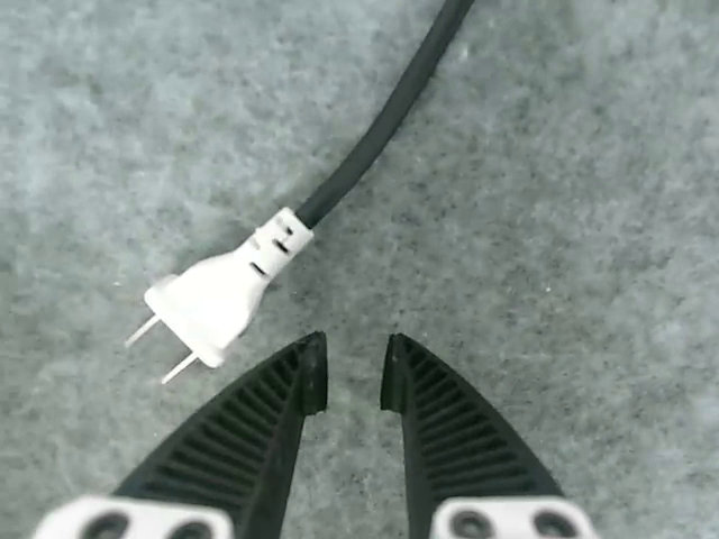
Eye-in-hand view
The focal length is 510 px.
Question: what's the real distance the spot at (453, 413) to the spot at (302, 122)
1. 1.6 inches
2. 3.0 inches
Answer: 2

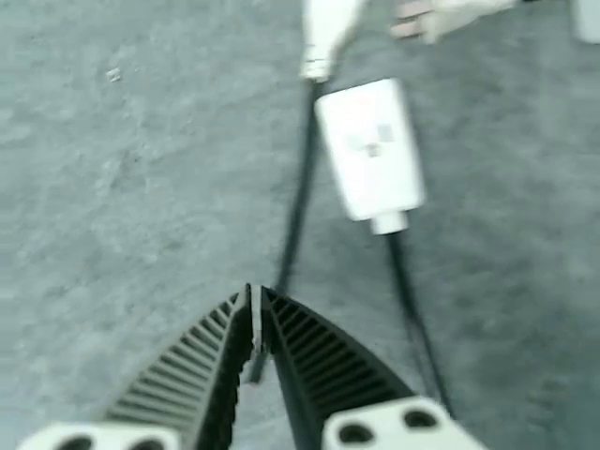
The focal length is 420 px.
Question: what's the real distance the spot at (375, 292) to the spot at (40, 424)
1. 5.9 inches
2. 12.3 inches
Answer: 1

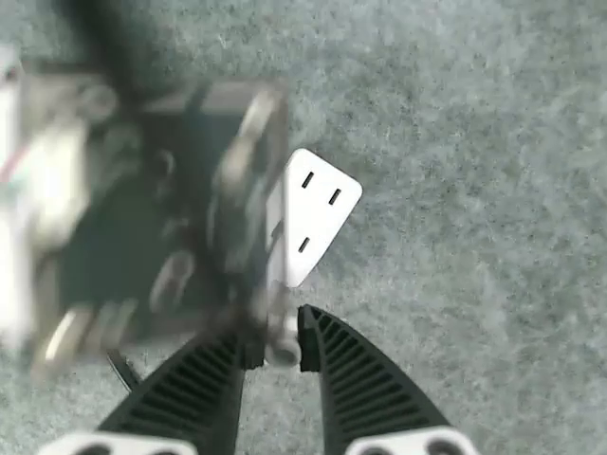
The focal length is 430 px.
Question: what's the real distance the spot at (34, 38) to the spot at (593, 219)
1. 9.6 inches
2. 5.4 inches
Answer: 1

